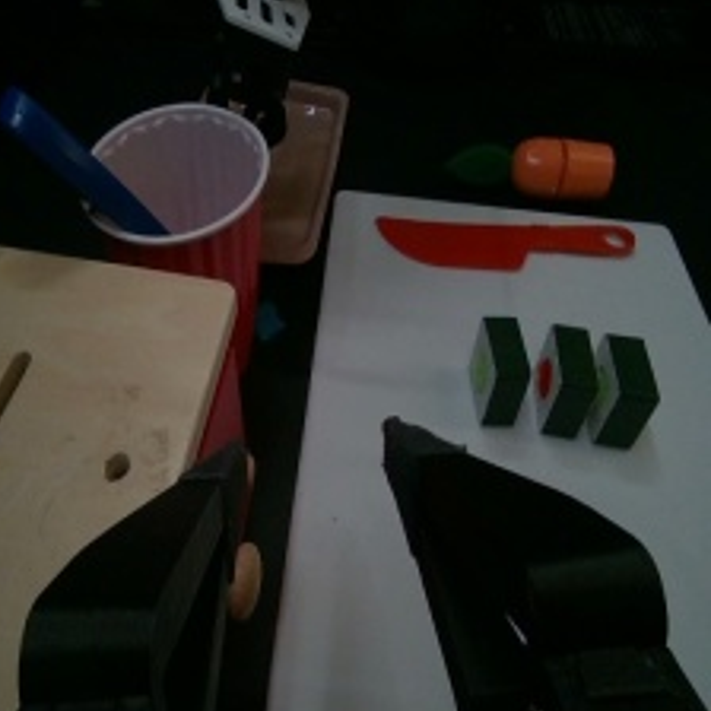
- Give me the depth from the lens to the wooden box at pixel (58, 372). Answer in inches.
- Roughly 6.8 in.
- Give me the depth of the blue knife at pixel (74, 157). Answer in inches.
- Roughly 7.5 in.
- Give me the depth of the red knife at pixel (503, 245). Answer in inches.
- Roughly 14.1 in.
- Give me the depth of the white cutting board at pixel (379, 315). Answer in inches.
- Roughly 12.8 in.
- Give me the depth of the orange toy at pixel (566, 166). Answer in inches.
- Roughly 14.6 in.
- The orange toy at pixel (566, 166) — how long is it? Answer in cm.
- 7.6 cm.
